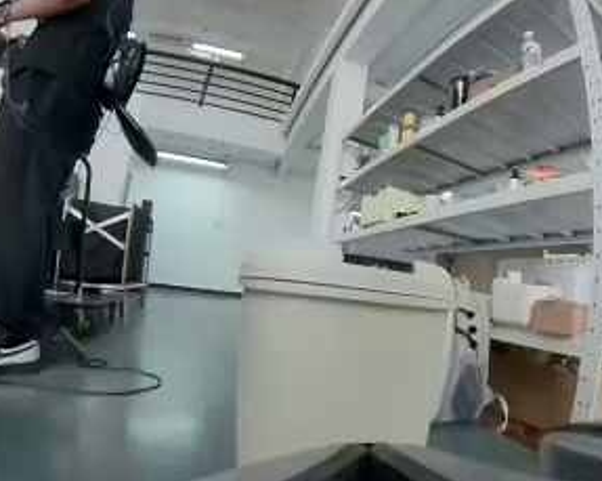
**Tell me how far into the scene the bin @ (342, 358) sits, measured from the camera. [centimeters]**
23.7 cm or so.

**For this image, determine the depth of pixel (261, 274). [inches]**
Roughly 9.9 in from the viewpoint.

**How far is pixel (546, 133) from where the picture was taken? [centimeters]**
Maybe 106.8 cm.

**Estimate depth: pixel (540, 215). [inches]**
Depth: 34.8 in.

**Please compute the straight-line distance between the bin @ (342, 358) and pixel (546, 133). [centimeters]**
Approximately 139.7 cm.

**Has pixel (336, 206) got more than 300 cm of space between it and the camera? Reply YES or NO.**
NO

